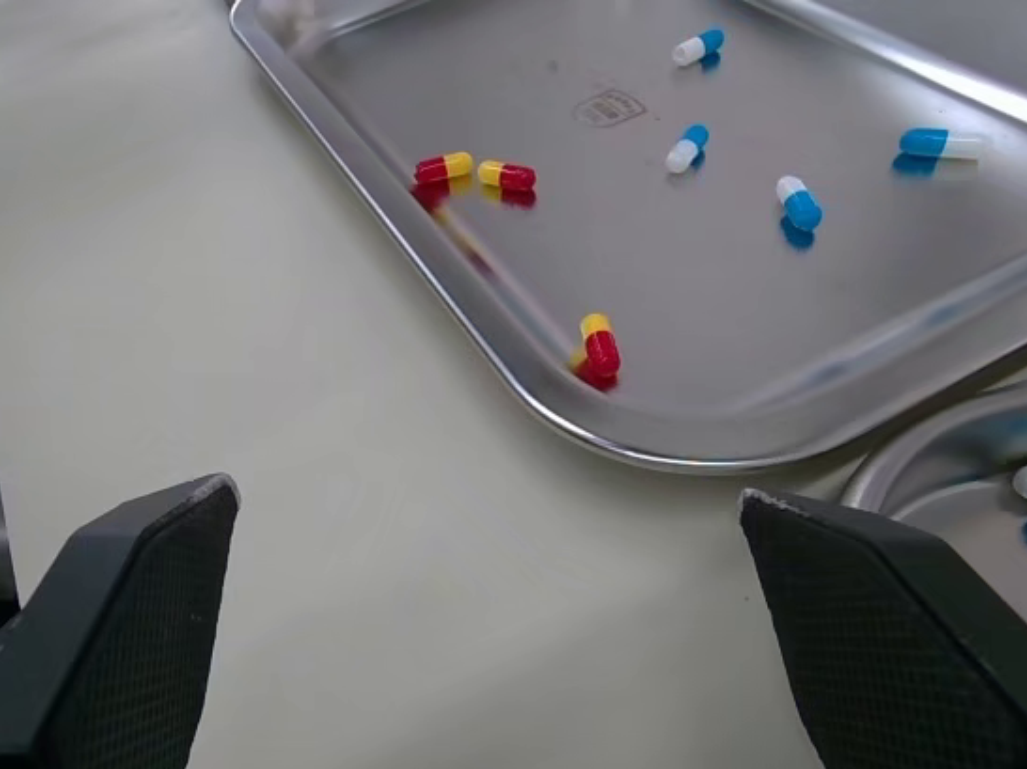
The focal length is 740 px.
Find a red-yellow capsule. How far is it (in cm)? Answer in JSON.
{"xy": [444, 168], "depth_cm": 23.6}
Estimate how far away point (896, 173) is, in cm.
21.2
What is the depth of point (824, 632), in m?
0.08
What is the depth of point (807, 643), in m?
0.09
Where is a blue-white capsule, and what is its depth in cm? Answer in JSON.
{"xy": [804, 215], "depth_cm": 19.7}
